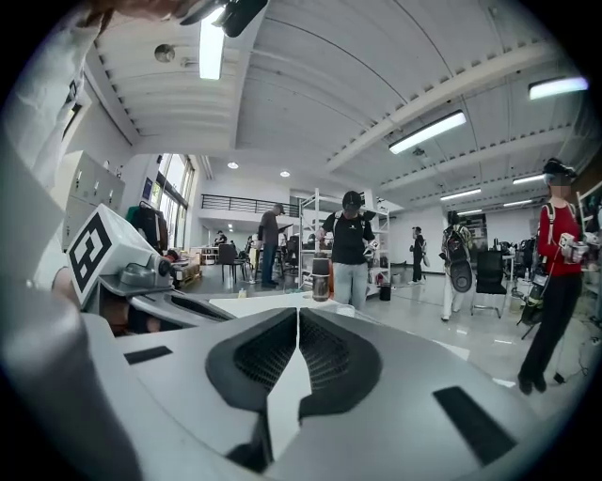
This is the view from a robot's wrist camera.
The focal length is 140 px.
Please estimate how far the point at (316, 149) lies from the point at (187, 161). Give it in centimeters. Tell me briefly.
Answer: Taking depth into account, the point at (316, 149) and the point at (187, 161) are 622.6 cm apart.
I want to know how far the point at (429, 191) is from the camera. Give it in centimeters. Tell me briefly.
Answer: The distance between the lens and the point at (429, 191) is 362.3 cm.
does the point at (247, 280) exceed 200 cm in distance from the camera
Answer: Yes.
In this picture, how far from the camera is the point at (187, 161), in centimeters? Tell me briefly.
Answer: The point at (187, 161) is at a depth of 500.0 cm.
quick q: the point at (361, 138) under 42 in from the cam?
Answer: No.
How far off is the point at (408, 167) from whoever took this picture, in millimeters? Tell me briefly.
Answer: The distance from the camera to the point at (408, 167) is 2733 mm.
